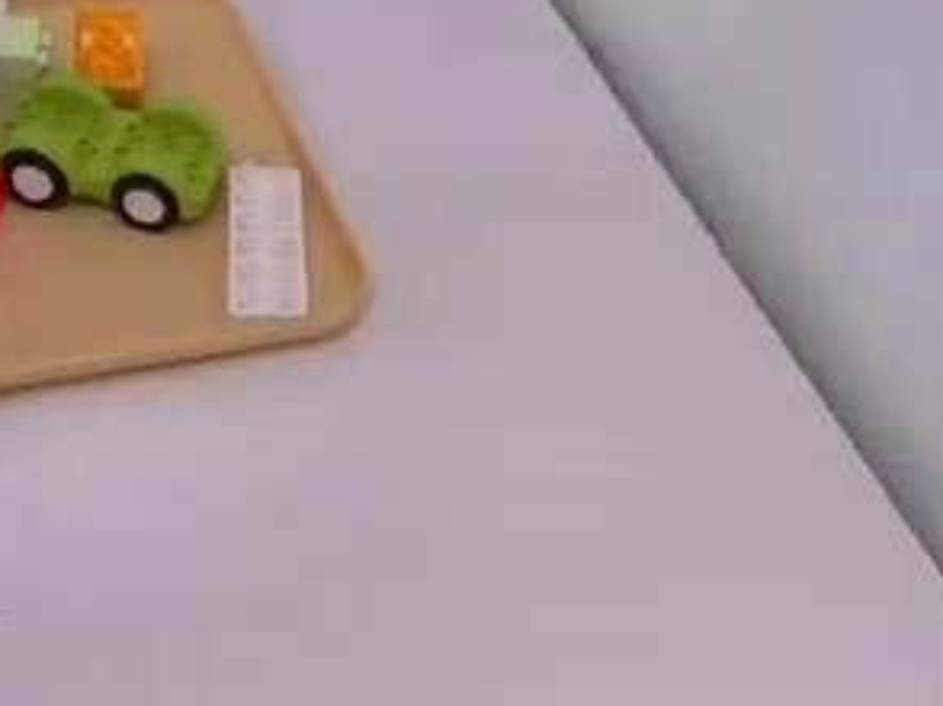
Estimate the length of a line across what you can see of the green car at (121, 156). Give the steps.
Physical size ≈ 9.1 cm
Edge pixels: (3, 129), (218, 179)
Size in pixels = √((218 - 3)² + (179 - 129)²) = 221 px
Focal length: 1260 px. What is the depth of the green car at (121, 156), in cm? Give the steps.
Depth = focal length · physical size / size in pixels = 1260 · 9.1 / 221 = 51.9 cm
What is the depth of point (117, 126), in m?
0.54
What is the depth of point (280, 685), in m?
0.42
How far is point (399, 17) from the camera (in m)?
0.69
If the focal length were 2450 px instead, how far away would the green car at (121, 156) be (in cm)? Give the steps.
Depth = focal length · physical size / size in pixels = 2450 · 9.1 / 221 = 100.9 cm
